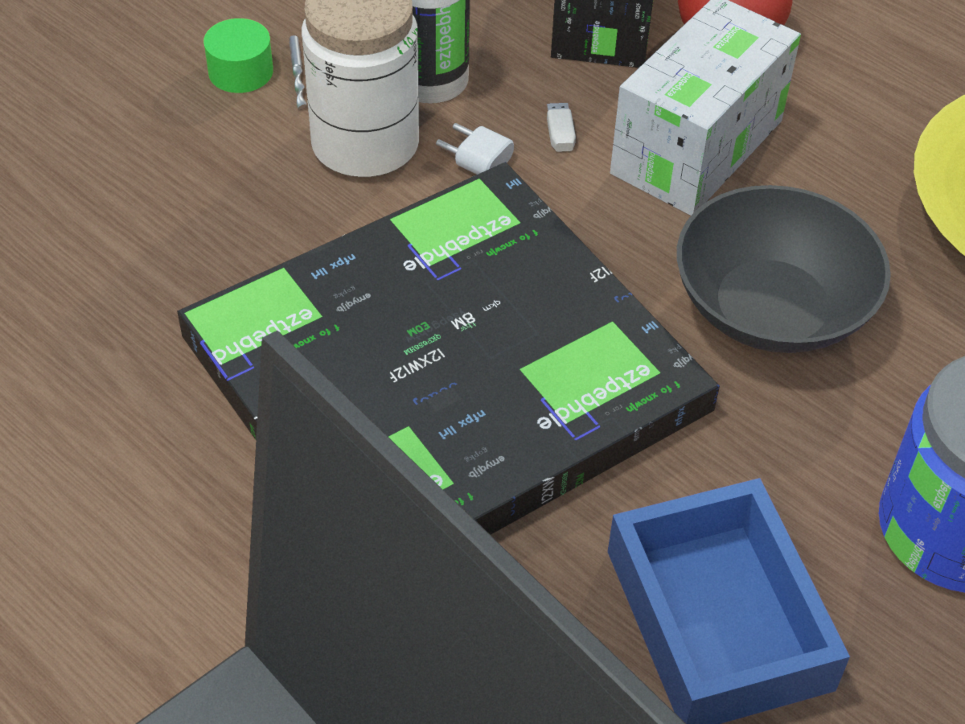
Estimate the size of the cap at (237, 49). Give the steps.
Actual size ≈ 5.2 cm
Opposite edges: (234, 18), (242, 92)
Size in the image = √((242 - 234)² + (92 - 18)²) = 74 px
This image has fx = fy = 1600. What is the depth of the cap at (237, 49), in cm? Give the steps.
Distance = focal length × actual size / size in the image = 1600 × 5.2 / 74 = 112.4 cm
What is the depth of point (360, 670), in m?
0.714
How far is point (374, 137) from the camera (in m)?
1.002
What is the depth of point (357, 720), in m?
0.739
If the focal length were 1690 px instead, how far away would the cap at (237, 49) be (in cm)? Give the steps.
Distance = focal length × actual size / size in the image = 1690 × 5.2 / 74 = 118.8 cm
